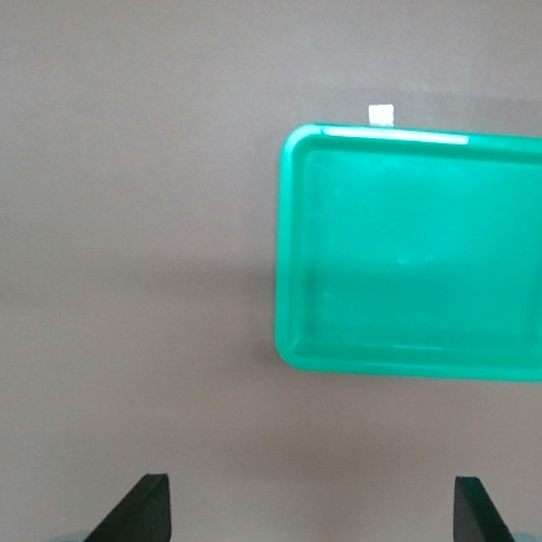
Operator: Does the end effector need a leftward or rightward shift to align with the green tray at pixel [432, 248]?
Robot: right
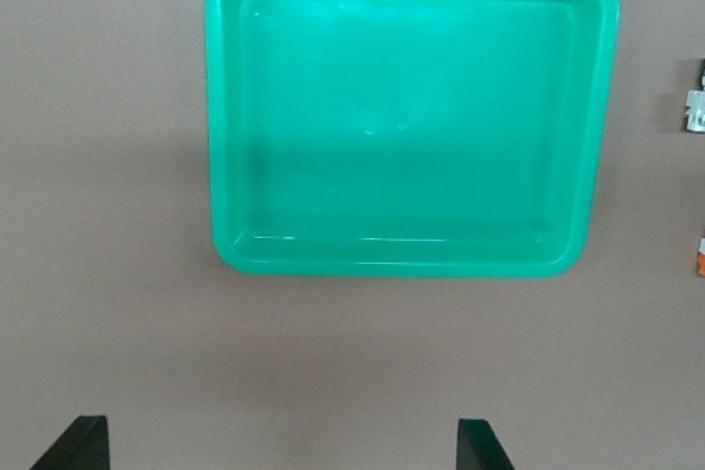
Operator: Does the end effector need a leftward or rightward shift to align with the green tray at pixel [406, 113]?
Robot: right
